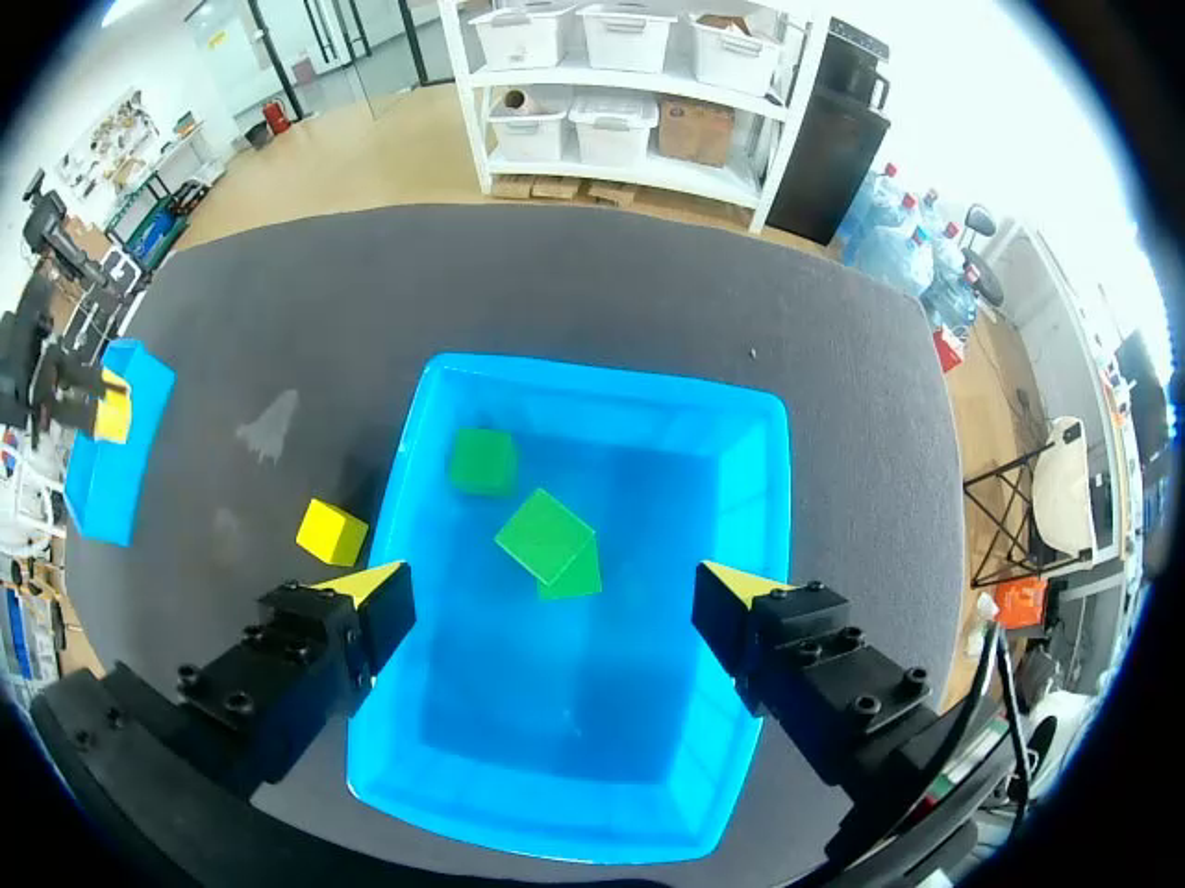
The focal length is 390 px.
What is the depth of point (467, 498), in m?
0.216
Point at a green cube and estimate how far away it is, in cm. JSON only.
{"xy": [484, 467], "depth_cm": 20.6}
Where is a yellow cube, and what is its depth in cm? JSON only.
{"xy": [330, 531], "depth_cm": 18.9}
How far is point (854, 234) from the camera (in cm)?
104.5
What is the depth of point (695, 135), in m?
1.076
